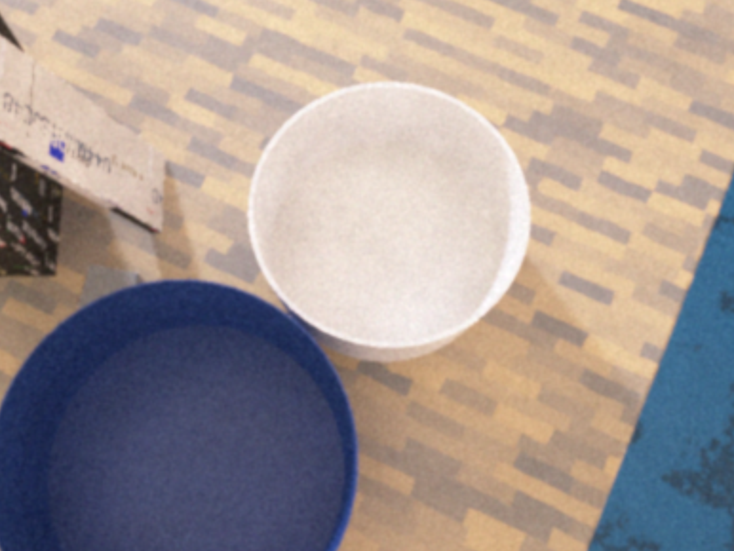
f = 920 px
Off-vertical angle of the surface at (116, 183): 20°
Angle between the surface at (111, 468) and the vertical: 90°
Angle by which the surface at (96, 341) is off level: 85°
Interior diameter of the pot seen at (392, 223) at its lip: 16.0 cm
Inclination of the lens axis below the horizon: 74°
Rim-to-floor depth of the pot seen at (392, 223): 7.2 cm
